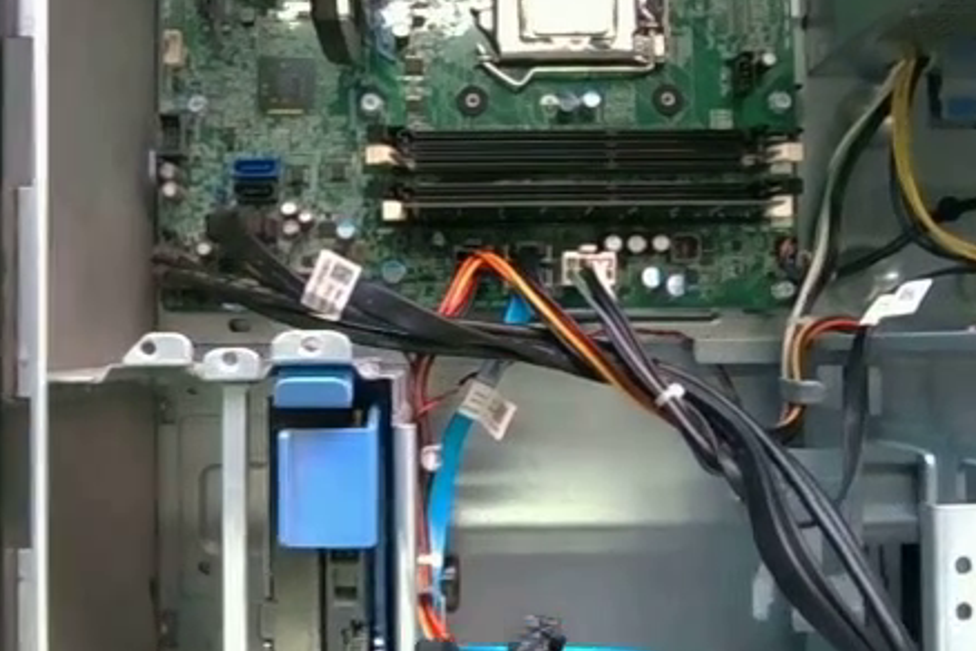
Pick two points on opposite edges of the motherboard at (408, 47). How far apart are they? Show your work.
Actual size ~ 24.3 cm
Edges: (161, 47), (794, 47)
Apparent size = 794 - 161 = 633 px
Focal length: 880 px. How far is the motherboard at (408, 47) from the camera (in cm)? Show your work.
Depth = focal length * actual size / apparent size = 880 * 24.3 / 633 = 33.8 cm
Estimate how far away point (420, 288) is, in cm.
33.4
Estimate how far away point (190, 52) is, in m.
0.336
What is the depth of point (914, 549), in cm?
33.6
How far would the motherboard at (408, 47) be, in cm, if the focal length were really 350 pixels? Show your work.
Depth = focal length * actual size / apparent size = 350 * 24.3 / 633 = 13.4 cm
